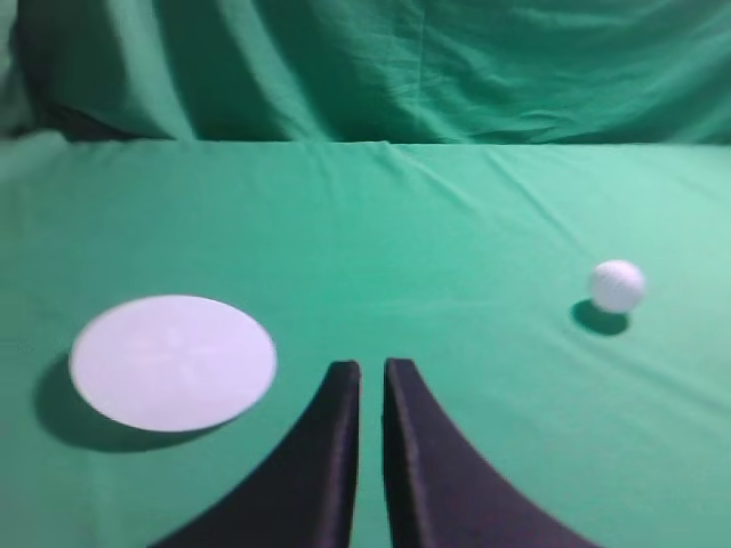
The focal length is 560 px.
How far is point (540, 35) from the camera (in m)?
0.72
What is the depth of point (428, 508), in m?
0.07
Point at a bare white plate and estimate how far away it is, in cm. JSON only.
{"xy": [173, 363], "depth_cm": 34.2}
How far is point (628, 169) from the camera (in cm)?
70.7
